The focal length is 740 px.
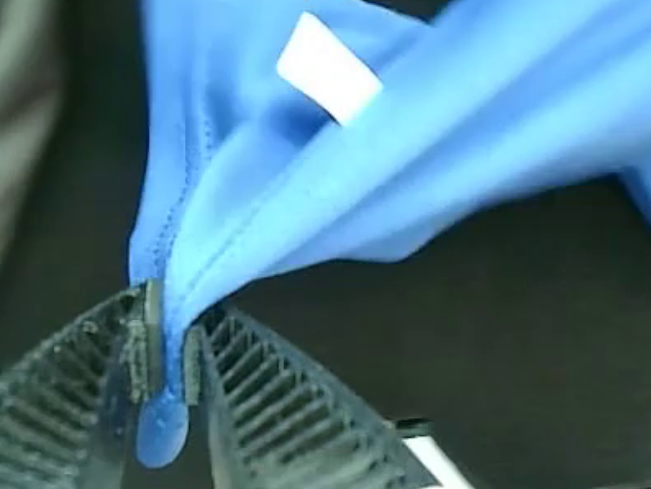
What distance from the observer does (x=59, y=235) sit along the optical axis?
0.280 metres

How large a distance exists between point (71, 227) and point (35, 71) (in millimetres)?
63

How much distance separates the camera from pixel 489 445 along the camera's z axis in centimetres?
29.1

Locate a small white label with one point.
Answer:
(328,71)

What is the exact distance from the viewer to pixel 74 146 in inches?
10.74

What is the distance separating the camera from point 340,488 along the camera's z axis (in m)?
0.090

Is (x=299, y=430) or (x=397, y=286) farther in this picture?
(x=397, y=286)

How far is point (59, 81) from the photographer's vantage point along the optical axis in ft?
0.845

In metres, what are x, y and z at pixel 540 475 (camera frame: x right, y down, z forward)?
(0.079, 0.086, 0.293)

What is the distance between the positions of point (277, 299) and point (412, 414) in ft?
0.219

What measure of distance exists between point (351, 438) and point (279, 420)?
10 millimetres

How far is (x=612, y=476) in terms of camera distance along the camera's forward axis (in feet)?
0.955

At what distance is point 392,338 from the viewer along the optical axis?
0.937ft

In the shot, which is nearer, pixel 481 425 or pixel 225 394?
pixel 225 394

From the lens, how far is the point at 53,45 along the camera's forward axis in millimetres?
249

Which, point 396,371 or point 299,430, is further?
point 396,371

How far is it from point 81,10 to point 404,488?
229mm

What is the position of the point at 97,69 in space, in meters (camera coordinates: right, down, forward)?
(-0.085, -0.065, 0.268)
